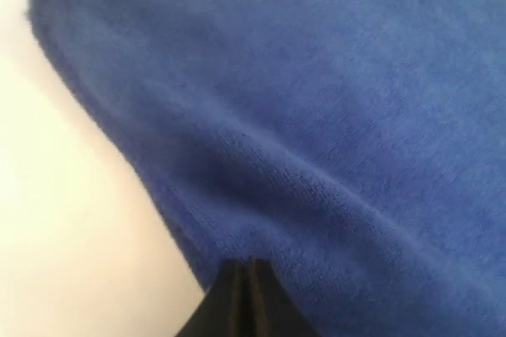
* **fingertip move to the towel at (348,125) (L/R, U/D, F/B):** Right by 4 cm / up by 4 cm / forward by 4 cm.
